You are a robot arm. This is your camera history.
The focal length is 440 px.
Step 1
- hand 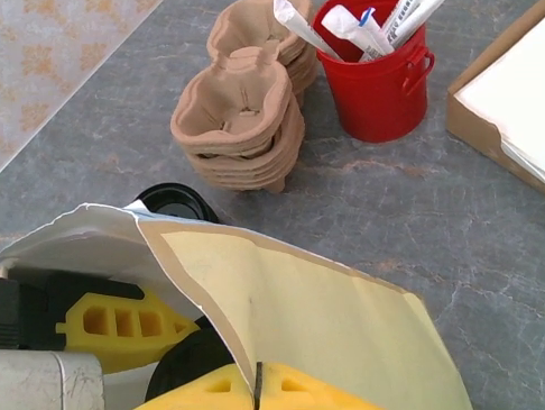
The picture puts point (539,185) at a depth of 37.1 centimetres.
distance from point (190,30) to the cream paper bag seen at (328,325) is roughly 60.2 centimetres
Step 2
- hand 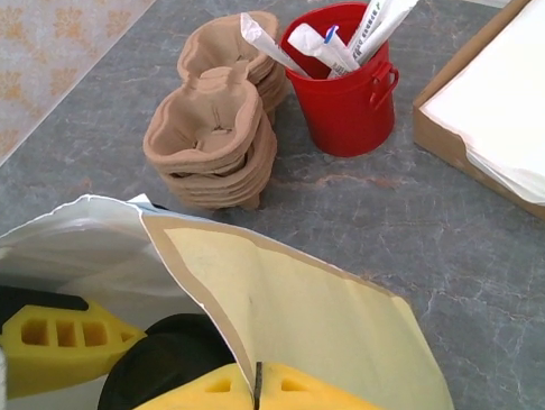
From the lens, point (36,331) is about 15.7 centimetres away.
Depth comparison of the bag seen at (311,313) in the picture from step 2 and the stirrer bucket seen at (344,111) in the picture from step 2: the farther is the stirrer bucket.
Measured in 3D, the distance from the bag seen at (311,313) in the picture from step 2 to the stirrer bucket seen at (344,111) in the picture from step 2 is 29.9 centimetres.
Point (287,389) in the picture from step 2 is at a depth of 8.0 centimetres.
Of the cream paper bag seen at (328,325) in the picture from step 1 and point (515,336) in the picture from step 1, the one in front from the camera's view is the cream paper bag seen at (328,325) in the picture from step 1.
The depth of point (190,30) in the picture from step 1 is 64.4 centimetres.
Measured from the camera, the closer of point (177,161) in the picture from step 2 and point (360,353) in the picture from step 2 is point (360,353) in the picture from step 2.
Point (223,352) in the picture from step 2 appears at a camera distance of 16.6 centimetres.
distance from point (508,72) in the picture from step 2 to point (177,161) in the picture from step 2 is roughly 30.8 centimetres
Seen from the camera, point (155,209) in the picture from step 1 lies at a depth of 45.1 centimetres.
